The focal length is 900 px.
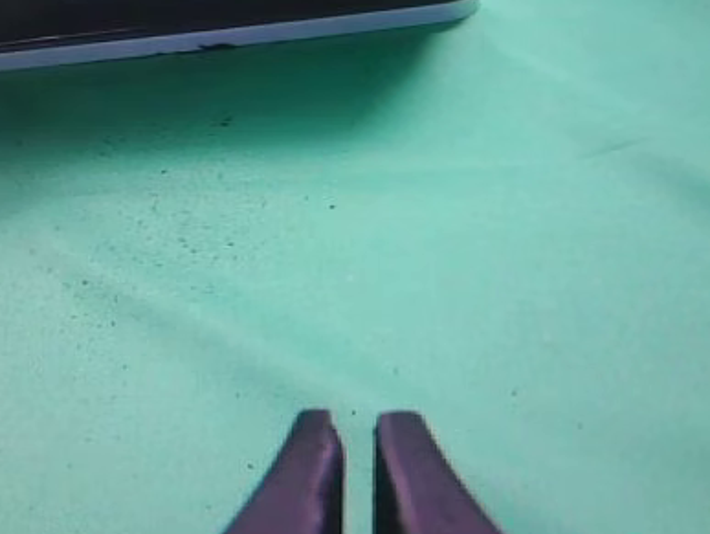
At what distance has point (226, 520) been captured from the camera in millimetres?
265

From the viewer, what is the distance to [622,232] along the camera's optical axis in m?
0.334

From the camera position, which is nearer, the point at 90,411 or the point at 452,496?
the point at 452,496

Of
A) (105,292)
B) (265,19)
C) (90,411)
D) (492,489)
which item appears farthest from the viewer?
(265,19)

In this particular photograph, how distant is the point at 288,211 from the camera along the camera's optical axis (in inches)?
14.67

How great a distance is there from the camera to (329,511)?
92mm

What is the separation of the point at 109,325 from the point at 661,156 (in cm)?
22.7

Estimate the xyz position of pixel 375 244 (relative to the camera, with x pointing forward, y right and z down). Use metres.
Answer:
(0.349, 0.008, -0.009)

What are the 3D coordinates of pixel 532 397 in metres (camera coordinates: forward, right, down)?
(0.283, 0.055, 0.040)

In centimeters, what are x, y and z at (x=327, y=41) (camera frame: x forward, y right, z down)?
(48.6, -1.5, -12.4)

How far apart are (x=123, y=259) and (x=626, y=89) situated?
234 mm

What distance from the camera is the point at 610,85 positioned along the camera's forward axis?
0.411 metres

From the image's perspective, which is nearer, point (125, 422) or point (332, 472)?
point (332, 472)

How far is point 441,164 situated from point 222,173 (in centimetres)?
9.8

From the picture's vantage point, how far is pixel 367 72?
0.453m

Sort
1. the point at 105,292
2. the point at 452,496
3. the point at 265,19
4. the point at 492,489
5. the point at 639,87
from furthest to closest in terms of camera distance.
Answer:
the point at 265,19 > the point at 639,87 > the point at 105,292 > the point at 492,489 > the point at 452,496

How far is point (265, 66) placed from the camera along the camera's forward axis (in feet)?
1.555

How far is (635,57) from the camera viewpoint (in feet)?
1.396

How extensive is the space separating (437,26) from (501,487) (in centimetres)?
29.2

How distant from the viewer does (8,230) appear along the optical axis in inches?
15.44

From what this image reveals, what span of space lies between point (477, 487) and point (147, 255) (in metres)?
0.170

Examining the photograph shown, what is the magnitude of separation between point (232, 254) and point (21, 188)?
4.95 inches

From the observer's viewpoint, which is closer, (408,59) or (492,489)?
(492,489)
